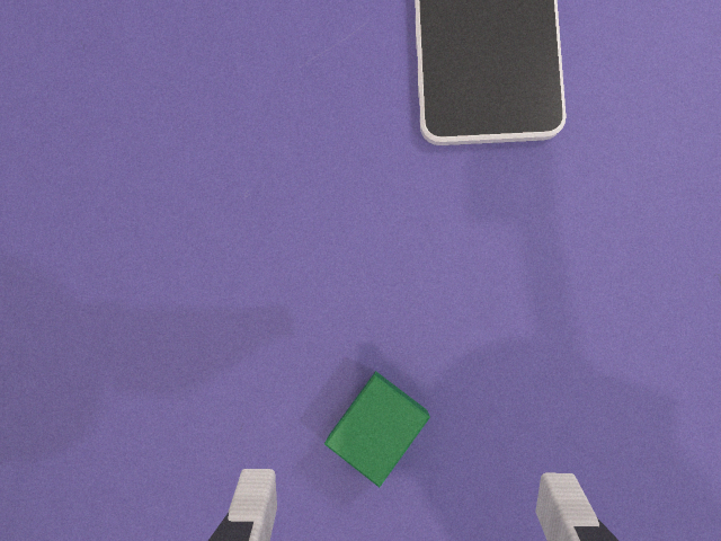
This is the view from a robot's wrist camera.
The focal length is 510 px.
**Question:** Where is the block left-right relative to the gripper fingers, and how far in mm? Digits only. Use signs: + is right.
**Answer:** -5

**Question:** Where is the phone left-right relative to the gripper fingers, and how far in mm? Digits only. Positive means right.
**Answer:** 49

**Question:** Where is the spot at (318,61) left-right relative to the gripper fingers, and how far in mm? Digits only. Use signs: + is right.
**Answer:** -36

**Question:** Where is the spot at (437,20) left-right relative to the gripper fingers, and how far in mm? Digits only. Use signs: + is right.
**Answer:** 25

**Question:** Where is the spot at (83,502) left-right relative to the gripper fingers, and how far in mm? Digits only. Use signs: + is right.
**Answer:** -147

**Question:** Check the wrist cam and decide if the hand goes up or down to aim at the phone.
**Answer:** up

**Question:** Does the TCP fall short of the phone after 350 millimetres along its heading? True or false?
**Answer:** False.

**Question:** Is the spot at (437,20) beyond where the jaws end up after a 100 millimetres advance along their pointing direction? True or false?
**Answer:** True.

